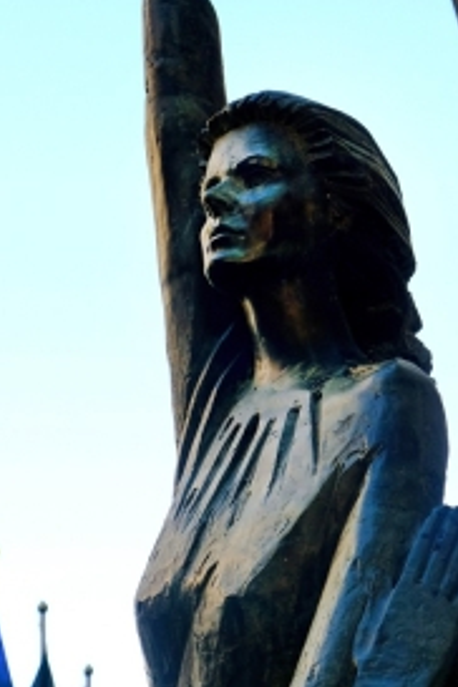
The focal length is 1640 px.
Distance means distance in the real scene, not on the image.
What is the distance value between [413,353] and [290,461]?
0.48 m

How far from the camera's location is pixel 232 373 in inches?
139

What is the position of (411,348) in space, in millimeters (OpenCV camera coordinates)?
(385, 11, 3450)

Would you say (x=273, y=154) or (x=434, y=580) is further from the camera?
(x=273, y=154)

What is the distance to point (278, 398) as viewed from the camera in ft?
10.8

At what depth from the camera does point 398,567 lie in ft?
9.11

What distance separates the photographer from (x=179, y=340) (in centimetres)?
360

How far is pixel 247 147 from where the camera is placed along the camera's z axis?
3364 mm

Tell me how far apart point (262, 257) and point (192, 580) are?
657 millimetres

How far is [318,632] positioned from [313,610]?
0.60ft

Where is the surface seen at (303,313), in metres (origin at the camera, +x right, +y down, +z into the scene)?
(0.15, -0.06, 3.36)

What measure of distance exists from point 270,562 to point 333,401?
349 millimetres

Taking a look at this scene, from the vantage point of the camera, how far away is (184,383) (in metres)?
3.56

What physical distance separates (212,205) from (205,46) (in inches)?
26.5

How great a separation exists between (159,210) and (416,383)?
88 cm

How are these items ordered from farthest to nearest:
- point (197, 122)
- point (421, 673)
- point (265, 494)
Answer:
point (197, 122) → point (265, 494) → point (421, 673)

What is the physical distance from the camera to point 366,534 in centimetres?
283

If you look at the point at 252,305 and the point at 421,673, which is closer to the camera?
the point at 421,673

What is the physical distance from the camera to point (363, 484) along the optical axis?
294cm

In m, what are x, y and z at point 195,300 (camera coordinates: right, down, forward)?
(-0.07, -0.09, 3.59)

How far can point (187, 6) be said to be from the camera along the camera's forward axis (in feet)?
12.7

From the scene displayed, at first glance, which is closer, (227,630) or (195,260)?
(227,630)

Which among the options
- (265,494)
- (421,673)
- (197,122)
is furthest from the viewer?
(197,122)
